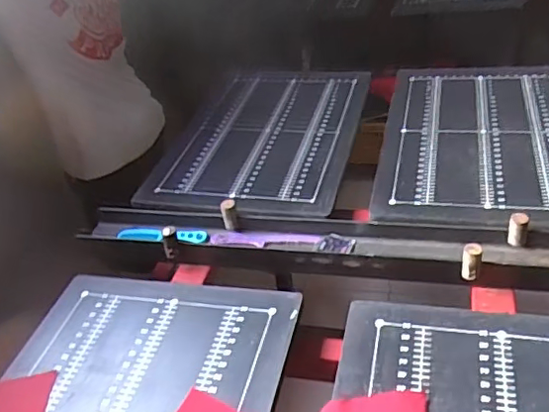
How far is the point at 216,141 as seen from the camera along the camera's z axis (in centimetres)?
127.7

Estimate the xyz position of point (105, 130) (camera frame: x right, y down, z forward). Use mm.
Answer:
(-417, -187, 1387)

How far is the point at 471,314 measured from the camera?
30.35 inches

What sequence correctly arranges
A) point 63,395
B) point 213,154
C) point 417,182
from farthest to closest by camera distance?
point 213,154, point 417,182, point 63,395

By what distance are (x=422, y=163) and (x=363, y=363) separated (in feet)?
1.65

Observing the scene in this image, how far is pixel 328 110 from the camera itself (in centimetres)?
133.9

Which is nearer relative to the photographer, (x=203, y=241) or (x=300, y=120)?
(x=203, y=241)

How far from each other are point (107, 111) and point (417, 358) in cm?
96.6

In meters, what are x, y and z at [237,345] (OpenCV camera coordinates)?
(-0.052, 0.197, 0.795)

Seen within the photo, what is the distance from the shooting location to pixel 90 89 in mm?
1308

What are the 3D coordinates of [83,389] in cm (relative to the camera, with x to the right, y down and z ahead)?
(-26.4, 25.4, 77.9)

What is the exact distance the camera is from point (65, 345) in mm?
858

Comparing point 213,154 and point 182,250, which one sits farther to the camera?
point 213,154

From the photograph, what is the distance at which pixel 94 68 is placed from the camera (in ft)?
4.17

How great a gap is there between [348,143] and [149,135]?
574 millimetres

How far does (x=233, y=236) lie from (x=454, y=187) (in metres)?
0.41

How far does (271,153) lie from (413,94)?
1.358ft

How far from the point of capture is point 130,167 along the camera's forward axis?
1.51 meters

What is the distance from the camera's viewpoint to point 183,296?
0.90 meters

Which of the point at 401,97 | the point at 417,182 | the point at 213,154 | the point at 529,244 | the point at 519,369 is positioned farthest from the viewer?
the point at 401,97

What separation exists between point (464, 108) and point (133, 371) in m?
0.92

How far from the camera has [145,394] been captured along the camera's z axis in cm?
75.4

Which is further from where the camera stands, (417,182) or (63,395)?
(417,182)
